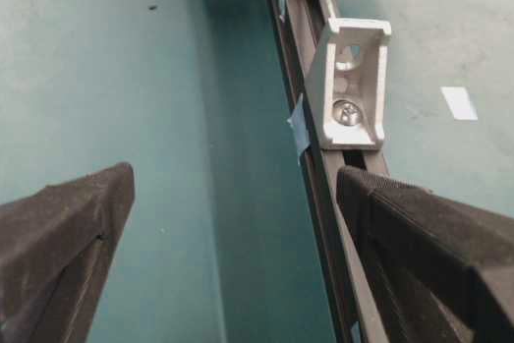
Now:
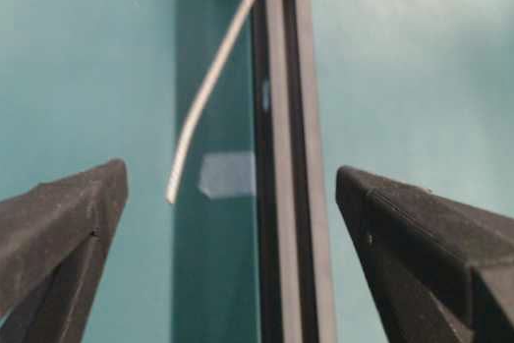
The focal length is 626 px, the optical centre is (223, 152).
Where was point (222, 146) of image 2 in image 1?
out of view
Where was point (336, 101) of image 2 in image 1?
hidden
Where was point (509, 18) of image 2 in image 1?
out of view
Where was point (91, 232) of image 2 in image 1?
on the gripper
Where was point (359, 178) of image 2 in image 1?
on the gripper
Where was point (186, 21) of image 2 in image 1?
[231, 238]
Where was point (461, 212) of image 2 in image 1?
on the gripper
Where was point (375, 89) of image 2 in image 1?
hidden
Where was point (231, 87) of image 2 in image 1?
[307, 322]
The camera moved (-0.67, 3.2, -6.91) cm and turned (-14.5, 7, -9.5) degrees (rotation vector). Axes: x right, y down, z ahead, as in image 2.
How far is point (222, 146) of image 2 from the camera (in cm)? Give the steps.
Match in image 1: out of view, so can't triangulate
Depth ~ 25.8 cm
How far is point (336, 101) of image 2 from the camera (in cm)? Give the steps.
Match in image 1: hidden, so can't triangulate
Depth ~ 28.5 cm
